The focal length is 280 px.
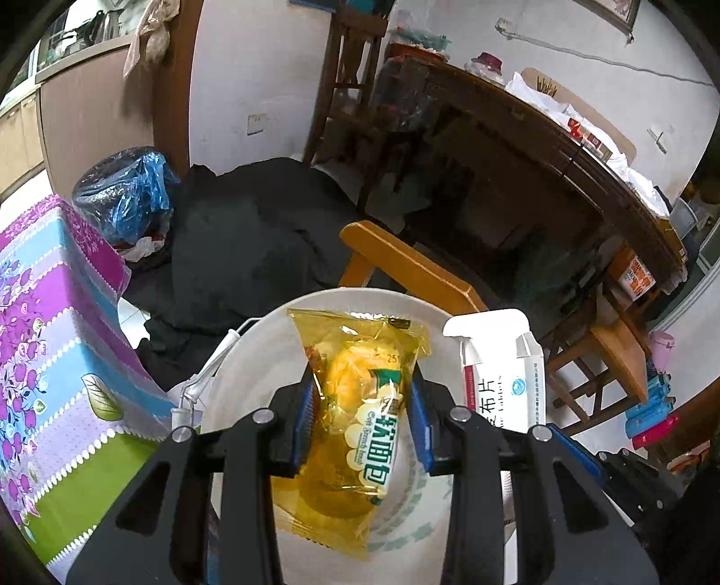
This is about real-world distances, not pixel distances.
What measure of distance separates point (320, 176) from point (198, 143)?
54.3 cm

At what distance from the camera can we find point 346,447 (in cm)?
8.4

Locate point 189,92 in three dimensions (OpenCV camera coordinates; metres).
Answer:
(-0.575, -0.681, 0.584)

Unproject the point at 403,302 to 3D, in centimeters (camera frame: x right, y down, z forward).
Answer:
(3.5, 0.4, 23.0)

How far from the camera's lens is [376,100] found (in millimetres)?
1219

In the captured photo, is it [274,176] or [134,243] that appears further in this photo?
[274,176]

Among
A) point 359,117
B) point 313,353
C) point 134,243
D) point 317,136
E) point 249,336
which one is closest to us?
point 313,353

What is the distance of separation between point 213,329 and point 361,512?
0.67 m

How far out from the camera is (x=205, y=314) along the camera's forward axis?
2.068ft

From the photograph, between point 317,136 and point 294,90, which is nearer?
point 294,90

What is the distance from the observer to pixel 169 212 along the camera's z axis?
2.222ft

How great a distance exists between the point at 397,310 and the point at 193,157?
102.9 cm

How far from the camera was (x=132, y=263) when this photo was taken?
0.66m

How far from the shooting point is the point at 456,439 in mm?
68

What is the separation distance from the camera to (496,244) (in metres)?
0.90

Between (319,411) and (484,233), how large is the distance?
0.97 m

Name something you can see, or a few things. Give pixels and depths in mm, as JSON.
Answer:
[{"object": "white basin", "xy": [252, 360], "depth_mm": 171}]

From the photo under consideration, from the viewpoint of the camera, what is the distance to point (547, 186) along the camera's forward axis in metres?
0.47
